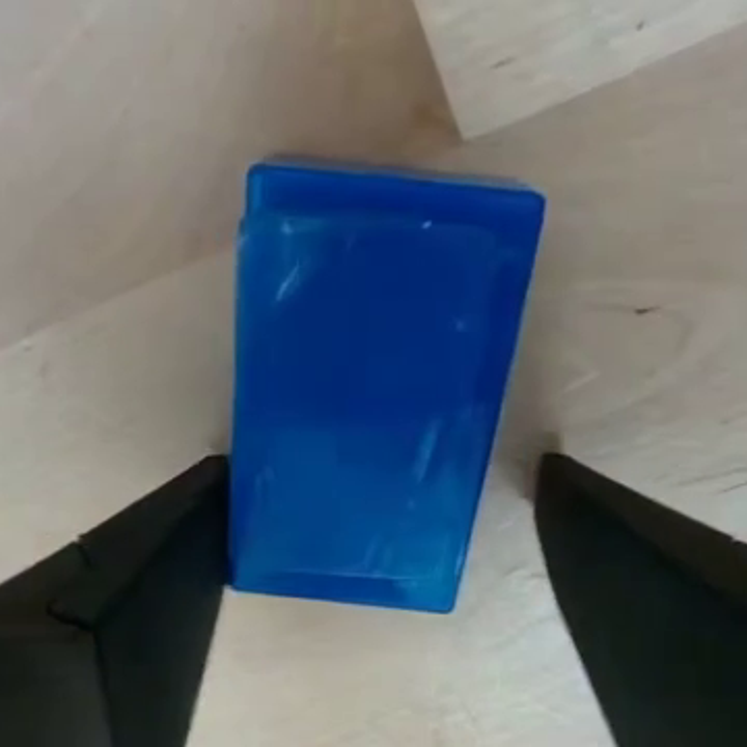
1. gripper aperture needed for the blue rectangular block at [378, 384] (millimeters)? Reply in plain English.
In reality, the blue rectangular block at [378, 384] is 31 millimeters wide.
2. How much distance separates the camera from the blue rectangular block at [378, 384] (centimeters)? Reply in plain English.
Along the camera's viewing axis, the blue rectangular block at [378, 384] is 7.8 centimeters out.
